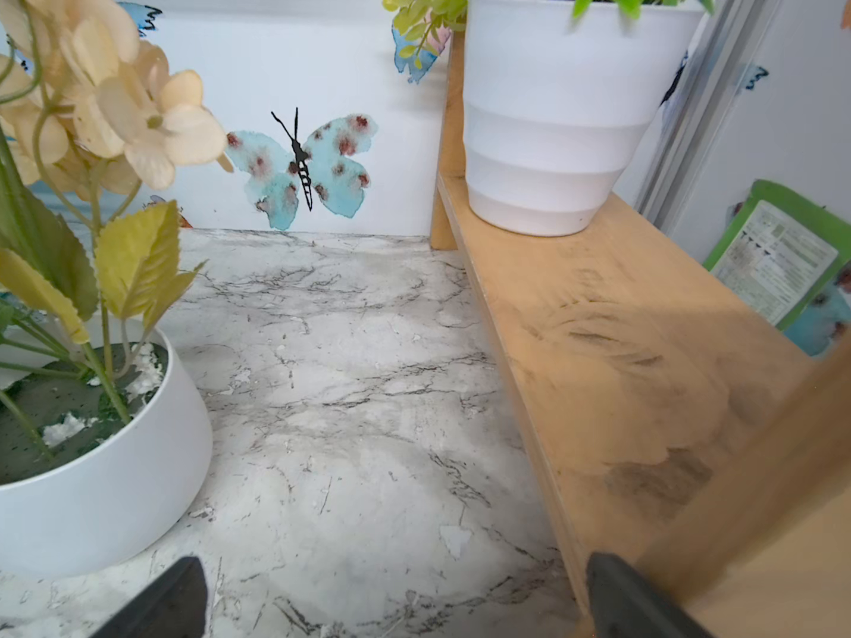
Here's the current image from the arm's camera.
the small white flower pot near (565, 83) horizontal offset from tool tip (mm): right: 93
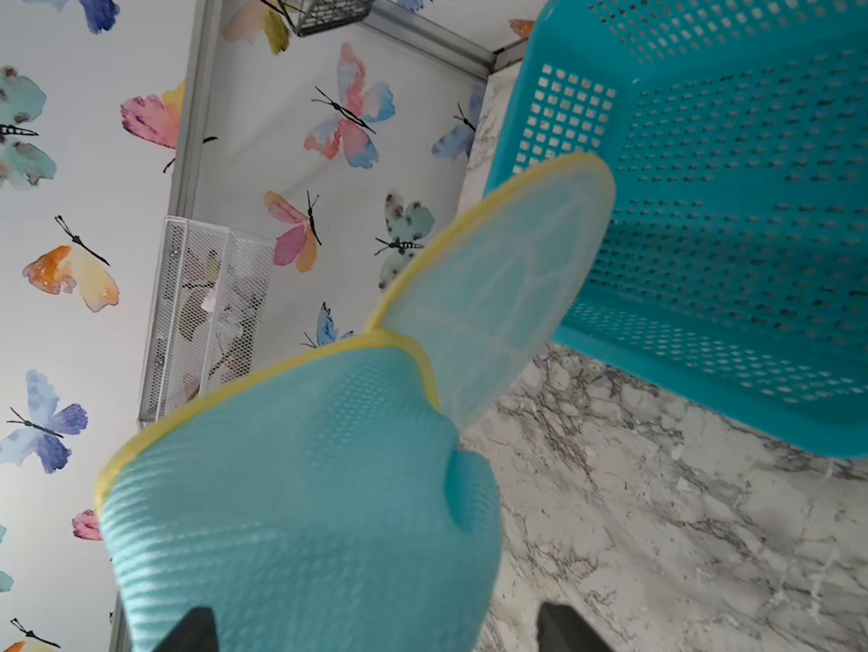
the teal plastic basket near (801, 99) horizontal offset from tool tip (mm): right: 294
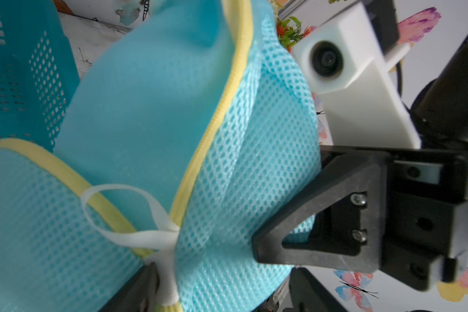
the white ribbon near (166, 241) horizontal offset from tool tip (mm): left: 23
